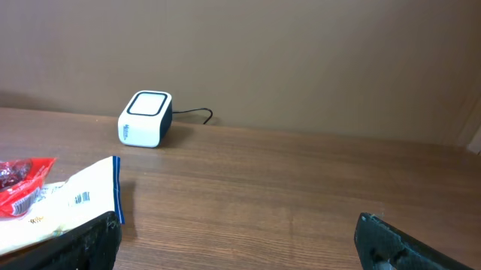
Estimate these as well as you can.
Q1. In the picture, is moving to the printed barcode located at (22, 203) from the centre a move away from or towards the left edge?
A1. towards

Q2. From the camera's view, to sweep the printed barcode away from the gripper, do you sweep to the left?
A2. yes

